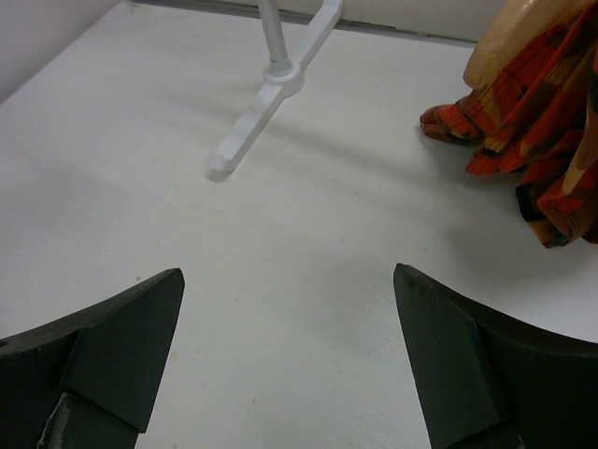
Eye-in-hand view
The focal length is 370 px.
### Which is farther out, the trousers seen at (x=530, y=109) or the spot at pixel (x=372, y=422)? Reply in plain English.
The spot at pixel (x=372, y=422) sits farther back.

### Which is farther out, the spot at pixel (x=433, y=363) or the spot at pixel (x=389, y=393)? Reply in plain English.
The spot at pixel (x=389, y=393) sits farther back.

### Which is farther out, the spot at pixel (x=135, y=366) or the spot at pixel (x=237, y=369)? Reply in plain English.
The spot at pixel (x=237, y=369) sits farther back.

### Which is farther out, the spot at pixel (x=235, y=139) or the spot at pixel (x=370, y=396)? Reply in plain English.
The spot at pixel (x=235, y=139) sits farther back.

